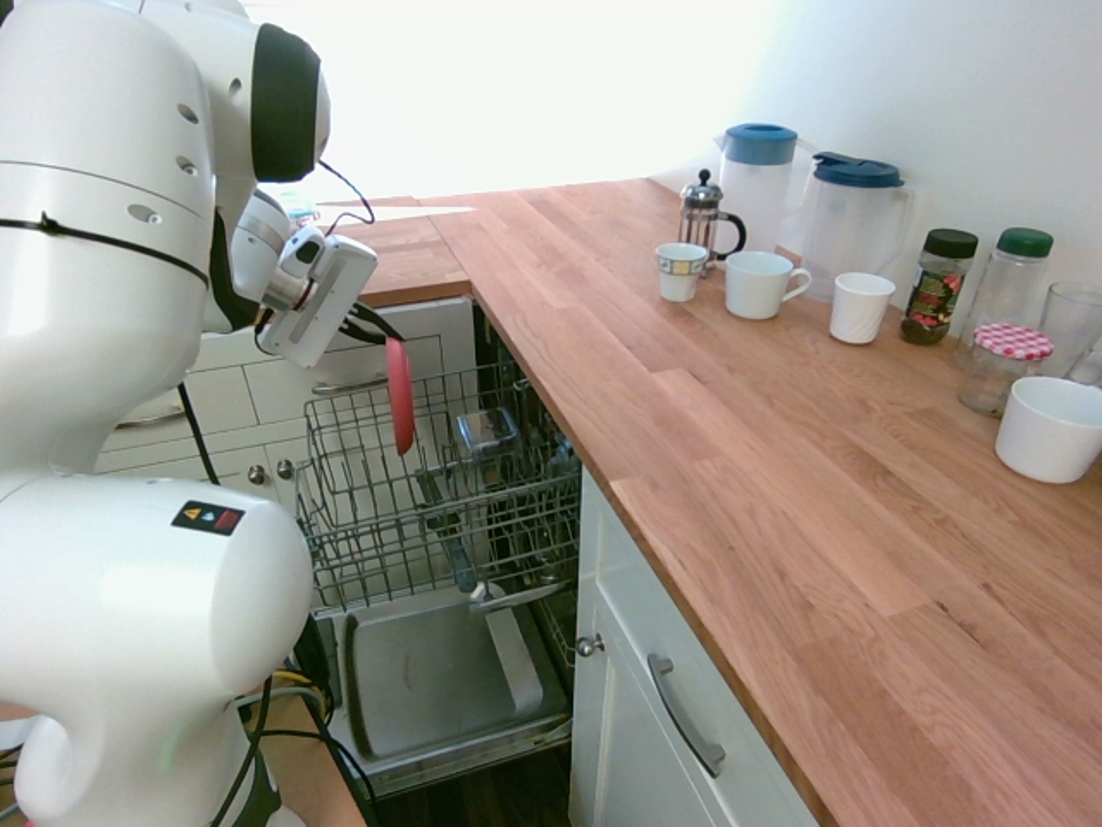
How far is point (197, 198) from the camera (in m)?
0.618
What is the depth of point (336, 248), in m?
0.929
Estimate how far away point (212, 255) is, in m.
0.679
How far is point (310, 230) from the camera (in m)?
0.926
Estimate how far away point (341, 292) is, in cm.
96.6
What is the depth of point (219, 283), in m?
0.721
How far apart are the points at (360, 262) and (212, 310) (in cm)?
24.6
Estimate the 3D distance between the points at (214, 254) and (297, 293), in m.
0.236
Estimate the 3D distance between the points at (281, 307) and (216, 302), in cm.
18.0
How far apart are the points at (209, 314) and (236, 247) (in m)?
0.085
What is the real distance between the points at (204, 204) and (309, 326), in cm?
35.4
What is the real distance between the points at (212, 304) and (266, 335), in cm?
21.8
